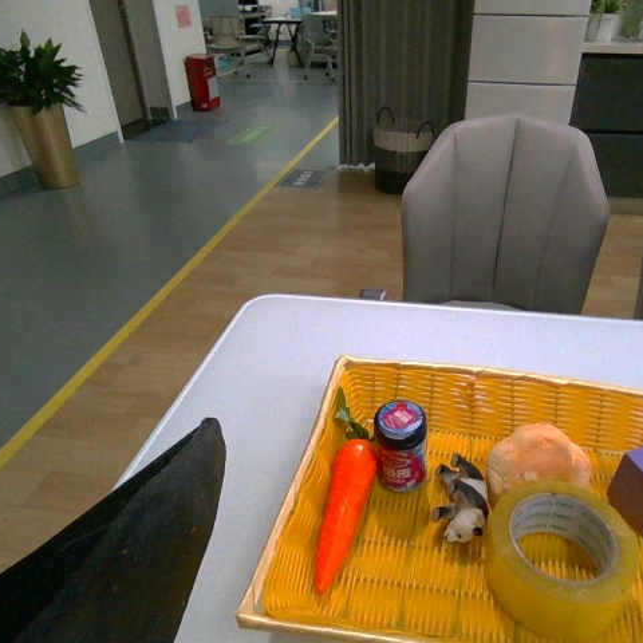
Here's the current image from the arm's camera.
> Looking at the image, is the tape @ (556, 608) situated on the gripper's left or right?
Going by the photo, right.
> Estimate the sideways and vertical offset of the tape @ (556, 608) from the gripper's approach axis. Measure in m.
The alignment correction needed for the tape @ (556, 608) in the gripper's own frame is 0.109m to the right and 0.279m down.
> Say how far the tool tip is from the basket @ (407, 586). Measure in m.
Estimated at 0.365m.
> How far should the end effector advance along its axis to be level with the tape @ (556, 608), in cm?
14.1cm along the approach axis.
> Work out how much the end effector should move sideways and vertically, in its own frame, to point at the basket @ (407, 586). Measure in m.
Move the gripper 0.010m to the right and 0.315m down.
